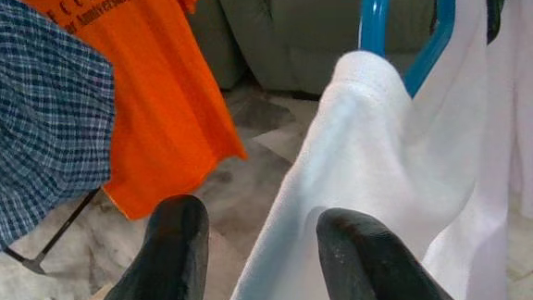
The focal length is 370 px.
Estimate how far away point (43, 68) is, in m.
0.566
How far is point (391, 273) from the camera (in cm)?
6.5
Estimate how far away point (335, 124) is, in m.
0.107
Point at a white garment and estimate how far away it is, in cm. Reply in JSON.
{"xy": [391, 157], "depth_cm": 11.8}
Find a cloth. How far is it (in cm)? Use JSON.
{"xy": [28, 91], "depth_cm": 57.6}
